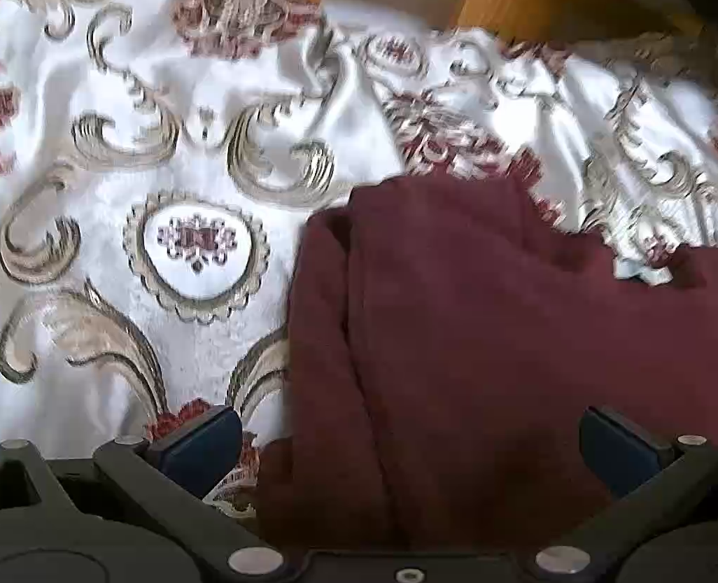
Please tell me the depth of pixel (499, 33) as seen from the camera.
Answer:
0.502 meters
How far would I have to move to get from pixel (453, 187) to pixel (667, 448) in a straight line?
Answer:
0.197 meters
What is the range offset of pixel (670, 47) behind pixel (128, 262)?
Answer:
0.241 meters
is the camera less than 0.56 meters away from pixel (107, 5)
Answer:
yes
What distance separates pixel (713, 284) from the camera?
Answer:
0.293 meters
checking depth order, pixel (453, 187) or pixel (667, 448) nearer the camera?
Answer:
pixel (667, 448)
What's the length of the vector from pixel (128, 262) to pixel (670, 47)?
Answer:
0.541 meters
